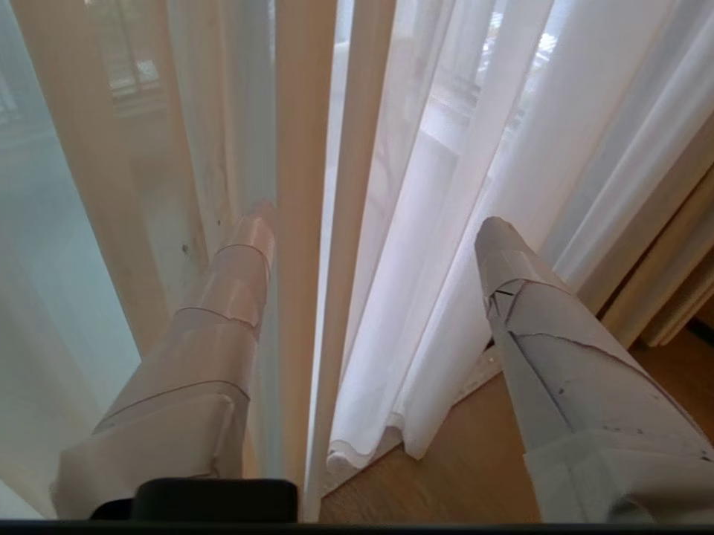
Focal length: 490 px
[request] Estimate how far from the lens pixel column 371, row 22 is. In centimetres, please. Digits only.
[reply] 34.7
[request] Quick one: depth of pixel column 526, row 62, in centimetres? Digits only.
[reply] 55.1
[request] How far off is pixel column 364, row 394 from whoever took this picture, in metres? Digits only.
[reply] 0.964
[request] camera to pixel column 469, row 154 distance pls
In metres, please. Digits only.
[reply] 0.622
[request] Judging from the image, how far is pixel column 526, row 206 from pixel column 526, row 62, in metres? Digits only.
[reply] 0.226
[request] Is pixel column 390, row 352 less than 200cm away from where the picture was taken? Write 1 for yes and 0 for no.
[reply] 1
